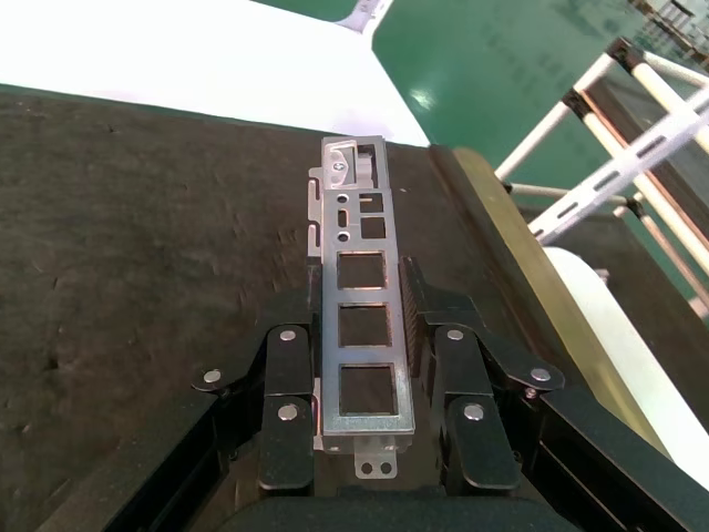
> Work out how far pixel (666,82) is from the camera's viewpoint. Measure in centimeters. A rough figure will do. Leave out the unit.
88
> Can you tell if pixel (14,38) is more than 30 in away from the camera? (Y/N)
N
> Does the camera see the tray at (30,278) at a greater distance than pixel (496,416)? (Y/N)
Y
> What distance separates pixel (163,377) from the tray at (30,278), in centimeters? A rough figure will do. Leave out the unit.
7
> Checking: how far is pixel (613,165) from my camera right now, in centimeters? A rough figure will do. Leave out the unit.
48
